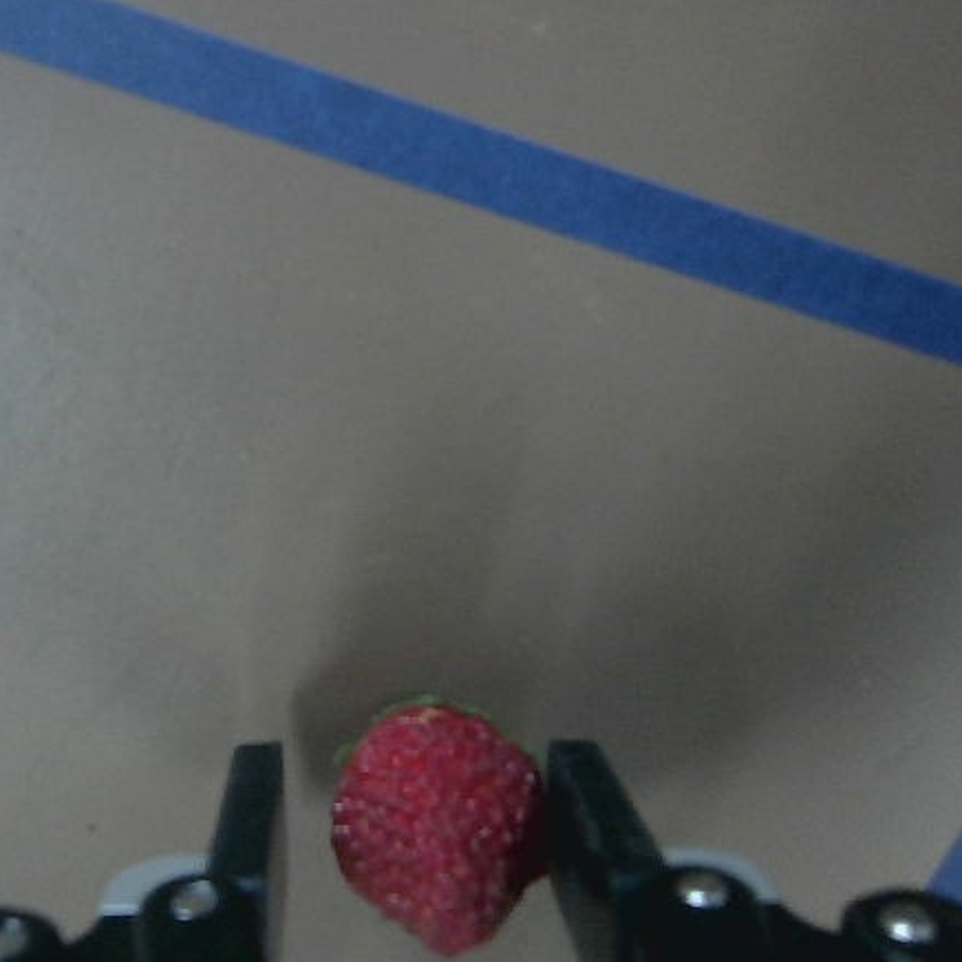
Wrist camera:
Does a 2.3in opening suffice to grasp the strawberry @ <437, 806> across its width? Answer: yes
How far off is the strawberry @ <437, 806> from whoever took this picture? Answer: 0.13m, roughly.
